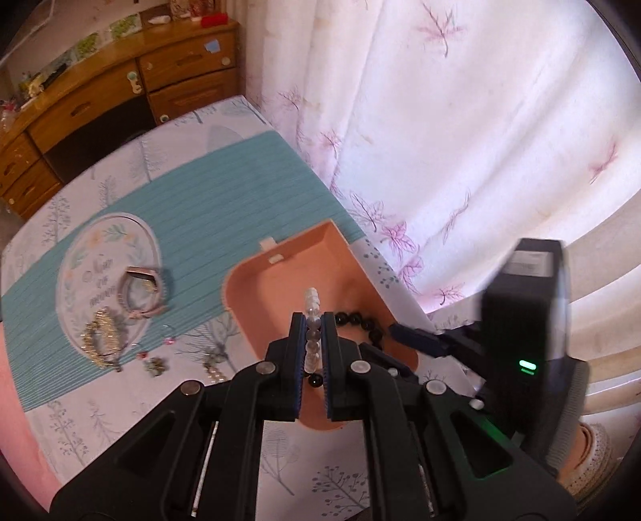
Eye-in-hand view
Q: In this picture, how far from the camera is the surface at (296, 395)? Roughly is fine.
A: about 0.07 m
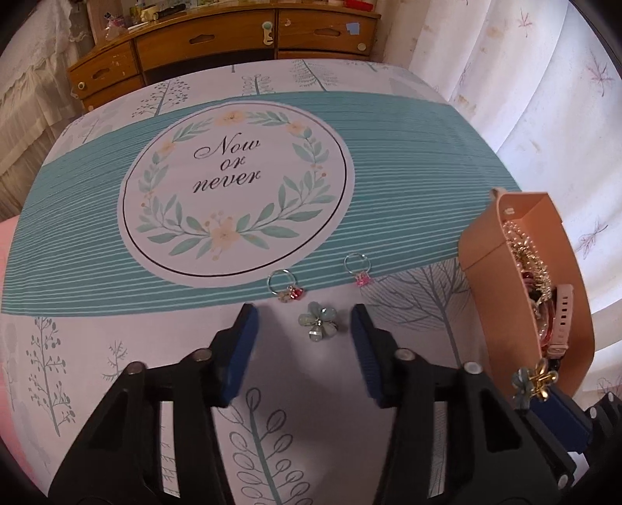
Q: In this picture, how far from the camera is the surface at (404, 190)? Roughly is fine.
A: about 0.18 m
